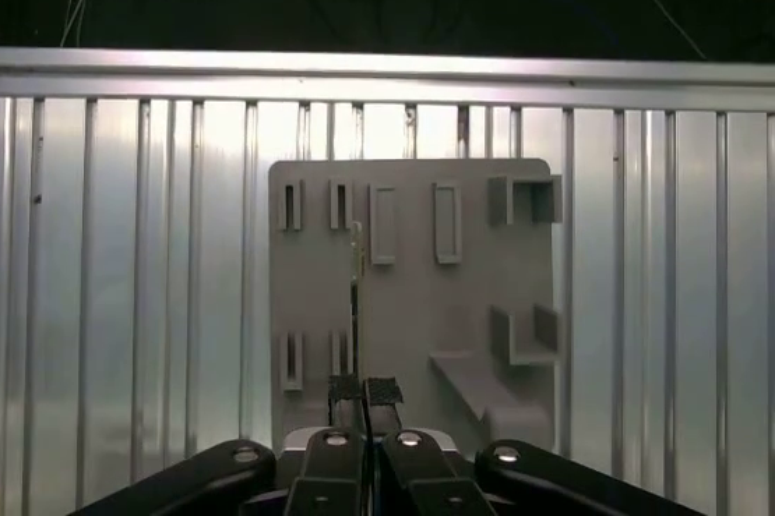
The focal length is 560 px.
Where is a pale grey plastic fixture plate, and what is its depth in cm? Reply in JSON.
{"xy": [460, 320], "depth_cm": 40.2}
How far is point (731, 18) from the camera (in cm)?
124.4
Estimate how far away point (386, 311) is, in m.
0.402
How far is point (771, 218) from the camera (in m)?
0.417
